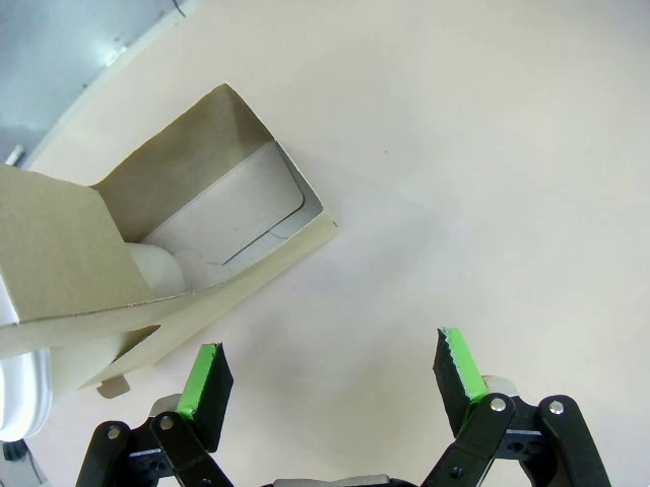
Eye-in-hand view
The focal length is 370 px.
(1) I'd like the distance from the camera to the carrier at pixel x=218, y=217. Use a full sentence.
Solution: The z-distance from the camera to the carrier at pixel x=218, y=217 is 25.9 cm.
(2) For this image, determine the depth of the spot at x=377, y=45. Use a full sentence.
Solution: The distance between the lens and the spot at x=377, y=45 is 25.3 cm.
(3) Say the depth of the spot at x=225, y=343. Use a full sentence.
Solution: The camera is separated from the spot at x=225, y=343 by 25.1 cm.
(4) Estimate the camera's range to the spot at x=386, y=194. Use a full sentence.
Solution: The picture puts the spot at x=386, y=194 at a depth of 24.3 cm.
